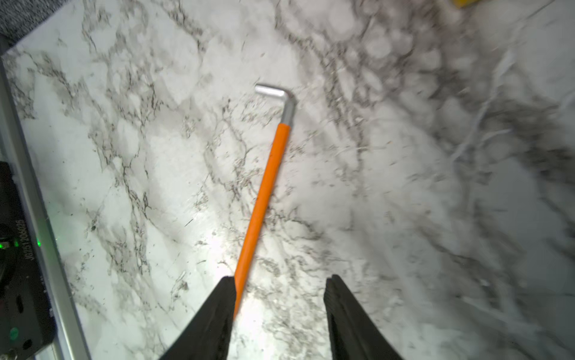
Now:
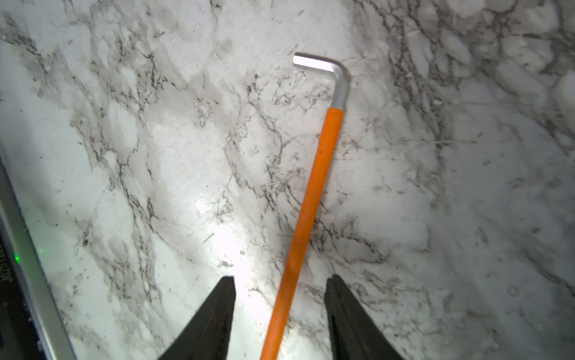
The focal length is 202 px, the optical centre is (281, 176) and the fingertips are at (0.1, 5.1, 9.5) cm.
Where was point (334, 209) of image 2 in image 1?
[283, 199]
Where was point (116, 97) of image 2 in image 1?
[124, 115]
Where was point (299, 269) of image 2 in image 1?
[255, 245]
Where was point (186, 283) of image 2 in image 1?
[170, 258]
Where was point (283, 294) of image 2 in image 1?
[241, 263]
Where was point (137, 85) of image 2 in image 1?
[140, 106]
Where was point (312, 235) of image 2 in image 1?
[266, 219]
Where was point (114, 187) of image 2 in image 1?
[119, 184]
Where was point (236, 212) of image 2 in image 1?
[210, 202]
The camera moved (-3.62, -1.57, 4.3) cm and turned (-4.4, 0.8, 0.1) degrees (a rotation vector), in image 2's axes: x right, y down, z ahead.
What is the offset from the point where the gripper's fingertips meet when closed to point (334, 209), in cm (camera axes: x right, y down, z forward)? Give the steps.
Match in image 1: (283, 199)
Lens distortion: small
Corrected for the turn = (283, 199) rotated by (4.4, -0.8, -0.1) degrees = (280, 183)
Disparity in x = 280 - 334 = -54 px
Pixels from centre = 280 - 281 = -1 px
Depth = (focal length × move right - pixels from centre × move ahead) / disparity = (202 × (-3.62) - (-1) × 4.3) / (-54) = (-731.24 - (-4.3)) / (-54) = -726.94 / (-54) = 13.5 cm
Right of the camera = (x - centre x) × depth / focal length = (334 - 281) × 13.5 / 202 = 3.5 cm
Down from the camera = (y - centre y) × depth / focal length = (209 - 176) × 13.5 / 202 = 2.2 cm
From the fingertips = (right, down, depth) - fingertips = (3.5, 2.2, 13.5) - (0.1, 5.1, 9.5) = (3.4, -2.9, 4.0) cm
Between the fingers? no
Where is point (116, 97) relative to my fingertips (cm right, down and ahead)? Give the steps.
Match in image 1: (124, 115)
Lens distortion: small
Corrected for the turn = (124, 115) rotated by (4.4, -0.8, -0.1) degrees = (115, 97)
Disparity in x = 115 - 116 = -1 px, too small to triangulate
Depth ≈ 16.8 cm
Right of the camera ≈ -13.8 cm
Down from the camera ≈ -6.1 cm
From the fingertips = (right, down, depth) - fingertips = (-13.8, -6.1, 16.8) - (0.1, 5.1, 9.5) = (-13.9, -11.2, 7.3) cm
Between the fingers? no
